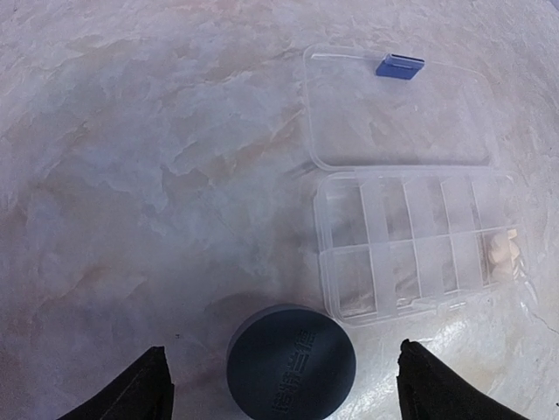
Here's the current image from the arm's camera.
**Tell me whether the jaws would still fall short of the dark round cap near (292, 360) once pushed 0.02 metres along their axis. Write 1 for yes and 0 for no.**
0

